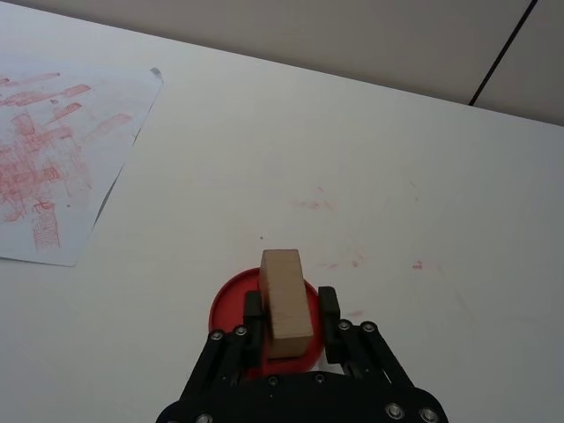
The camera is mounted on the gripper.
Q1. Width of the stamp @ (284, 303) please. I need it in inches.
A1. 0.8 in

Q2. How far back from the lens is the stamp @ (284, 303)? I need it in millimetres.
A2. 164 mm

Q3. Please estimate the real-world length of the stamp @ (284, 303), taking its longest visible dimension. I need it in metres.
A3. 0.052 m

